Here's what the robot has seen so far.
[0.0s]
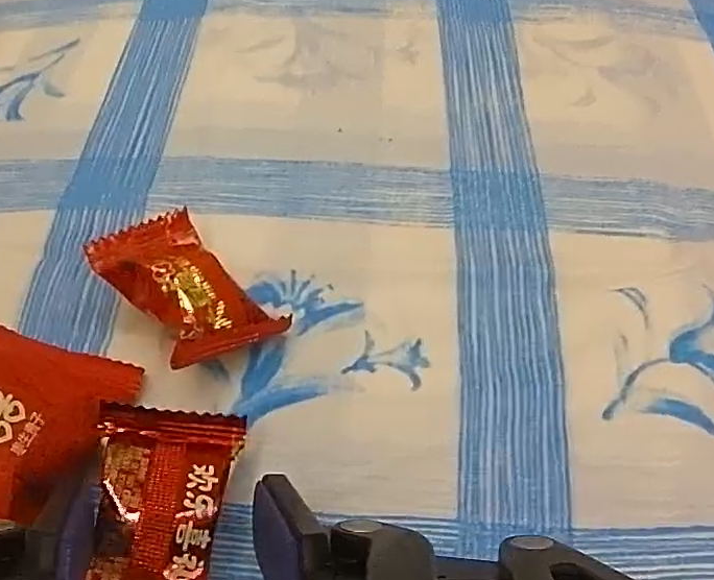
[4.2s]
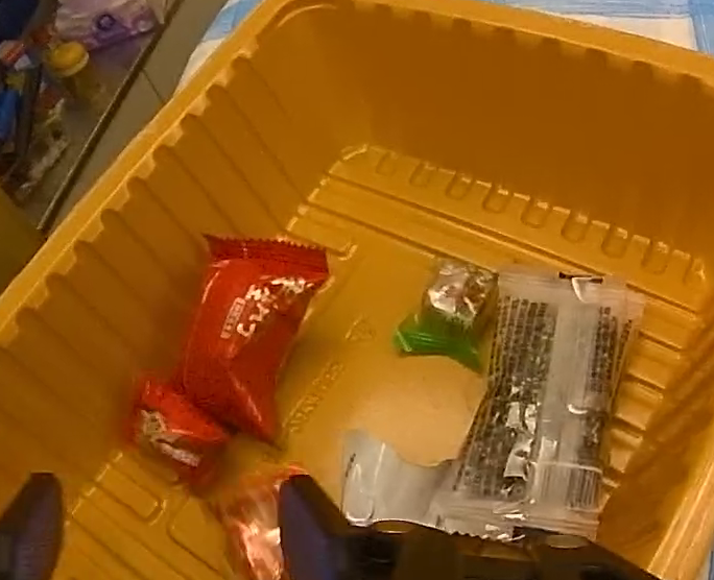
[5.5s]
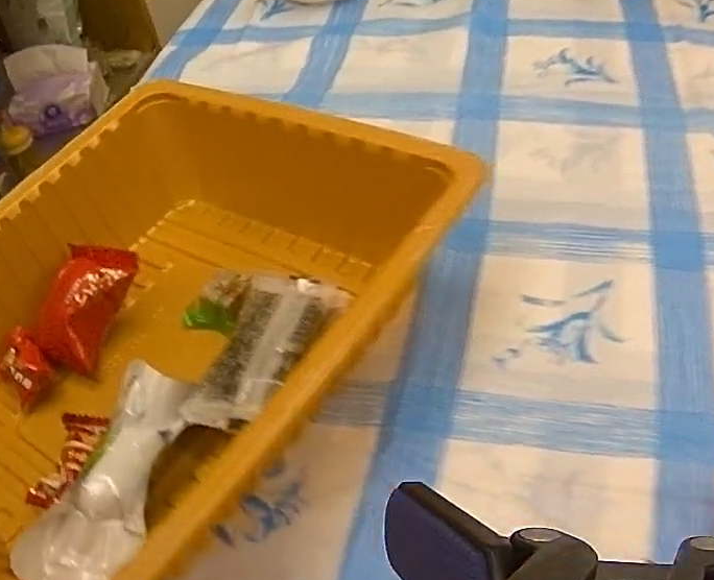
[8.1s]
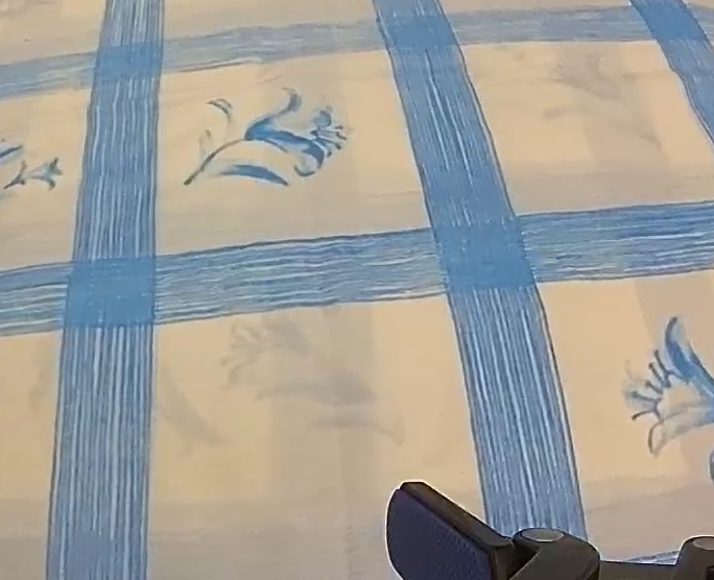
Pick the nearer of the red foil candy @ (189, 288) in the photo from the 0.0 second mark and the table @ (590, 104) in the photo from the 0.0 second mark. The red foil candy.
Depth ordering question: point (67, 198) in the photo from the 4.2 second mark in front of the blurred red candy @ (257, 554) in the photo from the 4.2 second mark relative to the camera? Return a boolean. False
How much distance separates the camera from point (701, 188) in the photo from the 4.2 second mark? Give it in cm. Around 23.8 cm.
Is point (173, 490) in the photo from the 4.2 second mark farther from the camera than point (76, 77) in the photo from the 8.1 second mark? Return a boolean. False
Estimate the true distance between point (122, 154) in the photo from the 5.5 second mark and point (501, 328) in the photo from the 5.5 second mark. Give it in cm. Around 22.2 cm.
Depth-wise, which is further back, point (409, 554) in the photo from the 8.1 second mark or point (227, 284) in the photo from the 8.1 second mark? Point (227, 284) in the photo from the 8.1 second mark.
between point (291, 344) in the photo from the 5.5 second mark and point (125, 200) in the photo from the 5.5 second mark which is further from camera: Point (125, 200) in the photo from the 5.5 second mark.
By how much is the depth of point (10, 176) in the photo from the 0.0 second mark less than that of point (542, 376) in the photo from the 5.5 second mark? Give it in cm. 9.4 cm.
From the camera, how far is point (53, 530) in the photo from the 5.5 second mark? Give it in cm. Around 27.2 cm.
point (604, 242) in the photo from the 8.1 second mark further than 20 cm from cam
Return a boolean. True
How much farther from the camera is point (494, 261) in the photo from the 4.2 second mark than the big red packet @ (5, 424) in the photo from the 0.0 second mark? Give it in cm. 11.9 cm.
